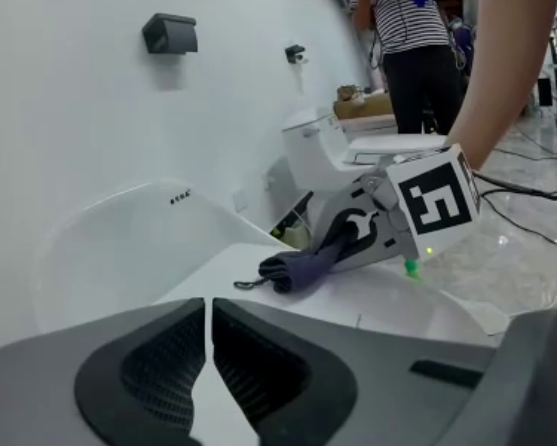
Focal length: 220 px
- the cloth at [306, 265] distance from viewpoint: 10.7 inches
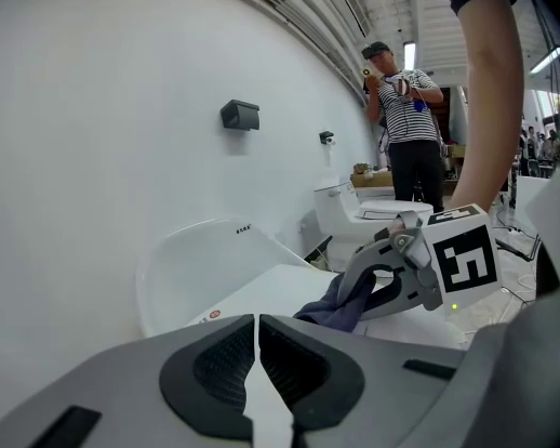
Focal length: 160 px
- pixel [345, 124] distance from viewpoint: 77.4 inches
